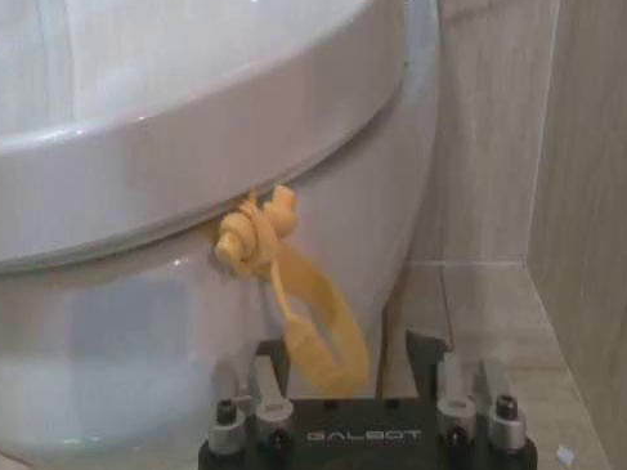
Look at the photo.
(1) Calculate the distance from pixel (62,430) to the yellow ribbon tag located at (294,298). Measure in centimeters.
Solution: 11.1cm
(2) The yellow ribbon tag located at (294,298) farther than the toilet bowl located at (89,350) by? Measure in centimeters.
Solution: 3.0cm
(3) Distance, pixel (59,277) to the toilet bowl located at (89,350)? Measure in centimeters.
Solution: 2.7cm
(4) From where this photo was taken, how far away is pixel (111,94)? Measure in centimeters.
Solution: 18.0cm
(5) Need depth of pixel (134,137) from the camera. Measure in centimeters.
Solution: 16.5cm
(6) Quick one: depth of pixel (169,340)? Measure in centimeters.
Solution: 19.1cm
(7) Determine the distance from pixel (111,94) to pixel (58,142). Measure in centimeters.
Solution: 3.1cm
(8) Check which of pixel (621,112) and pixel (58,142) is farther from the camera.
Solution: pixel (621,112)
